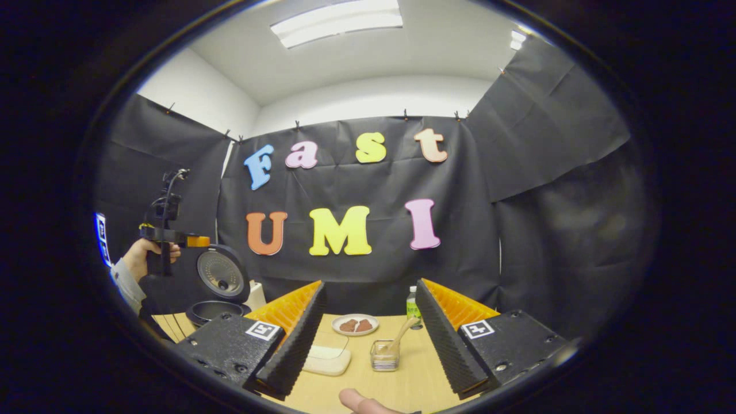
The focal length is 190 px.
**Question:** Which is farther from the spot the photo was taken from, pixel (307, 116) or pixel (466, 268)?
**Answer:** Pixel (307, 116).

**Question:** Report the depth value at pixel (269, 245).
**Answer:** Roughly 989 mm.

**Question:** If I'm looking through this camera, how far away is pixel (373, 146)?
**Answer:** Roughly 1123 mm.

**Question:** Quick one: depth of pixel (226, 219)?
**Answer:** Roughly 1016 mm.

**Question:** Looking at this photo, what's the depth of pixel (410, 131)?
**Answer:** Roughly 1135 mm.

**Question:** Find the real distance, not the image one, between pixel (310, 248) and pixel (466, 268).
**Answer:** Roughly 872 mm.

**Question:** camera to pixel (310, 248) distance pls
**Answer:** Roughly 980 mm.

